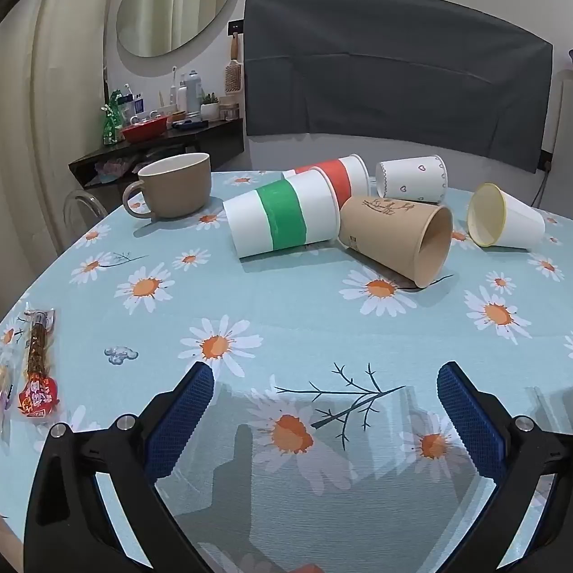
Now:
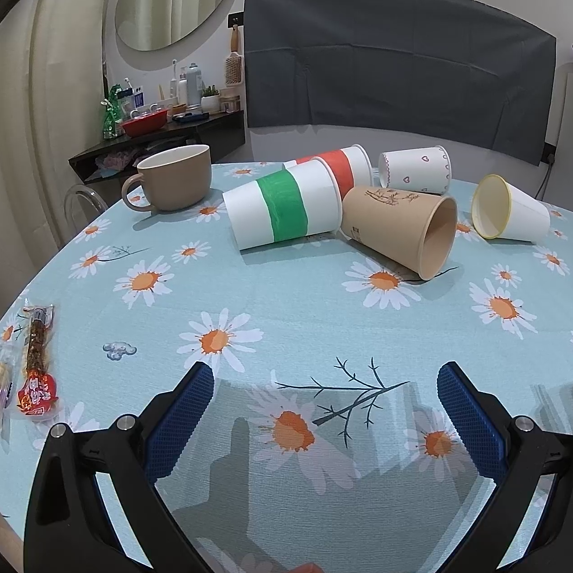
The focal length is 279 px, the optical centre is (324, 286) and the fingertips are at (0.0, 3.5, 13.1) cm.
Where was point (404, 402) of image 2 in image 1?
[400, 406]
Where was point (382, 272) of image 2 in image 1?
[378, 280]
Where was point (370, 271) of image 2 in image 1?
[367, 279]
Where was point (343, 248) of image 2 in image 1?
[341, 256]
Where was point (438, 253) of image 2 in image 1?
[434, 261]
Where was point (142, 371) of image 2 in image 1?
[143, 376]
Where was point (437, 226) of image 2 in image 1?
[432, 235]
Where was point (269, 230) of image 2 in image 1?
[268, 239]
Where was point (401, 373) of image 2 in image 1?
[397, 378]
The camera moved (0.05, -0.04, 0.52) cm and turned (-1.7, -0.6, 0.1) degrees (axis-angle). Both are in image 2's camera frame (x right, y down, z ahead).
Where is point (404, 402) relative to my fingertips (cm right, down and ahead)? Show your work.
Match in image 1: (400, 406)
Lens distortion: too large to triangulate
Depth by eye ≈ 13.9 cm
Right of the camera ≈ 4.4 cm
Down from the camera ≈ 6.4 cm
Offset = (right, down, depth) − fingertips = (4.4, 6.4, 13.9) − (0.0, 3.5, 13.1) = (4.4, 2.9, 0.8) cm
Is that point where the fingertips would close? no
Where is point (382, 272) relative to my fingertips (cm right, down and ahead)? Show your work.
Match in image 1: (378, 280)
Lens distortion: small
Corrected for the turn = (378, 280) rotated by (1.7, 0.6, -0.1) degrees = (381, 272)
Shift in x = 381 − 382 = -1 px, too small to triangulate
Depth by eye ≈ 22.8 cm
Right of the camera = (x − centre x) × depth / focal length = (382 − 324) × 22.8 / 279 = 4.7 cm
Down from the camera = (y − centre y) × depth / focal length = (272 − 286) × 22.8 / 279 = -1.1 cm
Offset = (right, down, depth) − fingertips = (4.7, -1.1, 22.8) − (0.0, 3.5, 13.1) = (4.7, -4.6, 9.7) cm
Is that point where the fingertips would close? no
